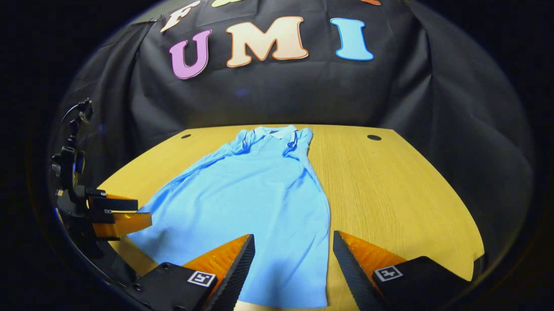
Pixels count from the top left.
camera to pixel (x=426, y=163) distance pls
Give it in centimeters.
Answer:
32.6 cm
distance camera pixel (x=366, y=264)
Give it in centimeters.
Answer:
6.8 cm
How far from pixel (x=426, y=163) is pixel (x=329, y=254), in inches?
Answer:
16.8 in
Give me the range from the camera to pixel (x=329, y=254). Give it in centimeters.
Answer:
17.4 cm
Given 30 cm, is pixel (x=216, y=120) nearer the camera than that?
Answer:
No
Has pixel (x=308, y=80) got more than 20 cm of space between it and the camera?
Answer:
Yes
